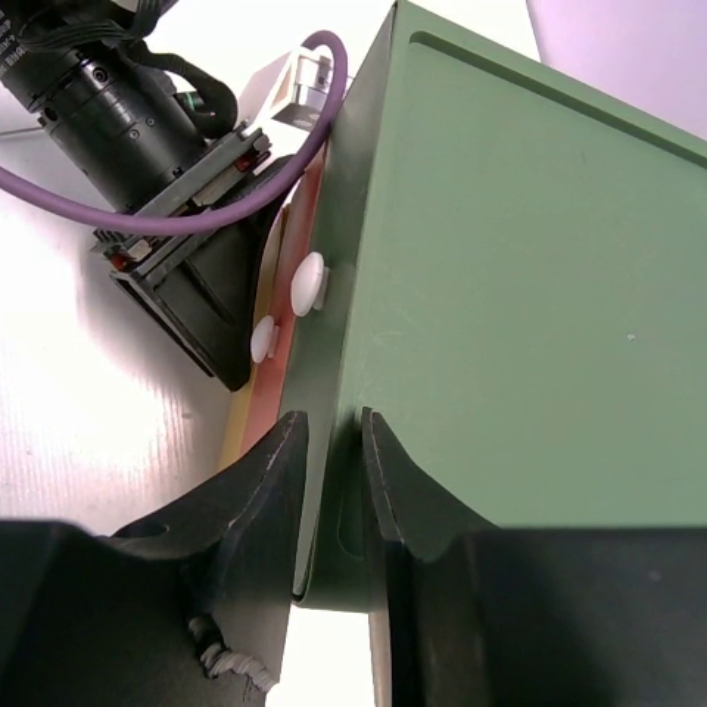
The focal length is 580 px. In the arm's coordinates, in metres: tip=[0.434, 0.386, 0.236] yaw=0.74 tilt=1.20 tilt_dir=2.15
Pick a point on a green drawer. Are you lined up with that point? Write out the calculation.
Green drawer: at (573, 305)
Spot straight below the gripper: (332, 426)
Gap right in the image ~ 0.081 m
Gap up in the image ~ 0.044 m
Image right, in the arm's axes = (cos(yaw), sin(yaw)) = (cos(0.74), sin(0.74)) = (0.738, 0.674)
Image up, in the arm's axes = (-sin(yaw), cos(yaw)) = (-0.674, 0.738)
Move = gap right * image right + gap up * image up = 0.081 * (0.738, 0.674) + 0.044 * (-0.674, 0.738) = (0.030, 0.087) m
New position = tip + move = (0.434, 0.386) + (0.030, 0.087) = (0.464, 0.473) m
Length of the move = sqrt(0.030**2 + 0.087**2) = 0.092 m
Lined up (within 0.02 m)? 0.092 >= 0.02, so no
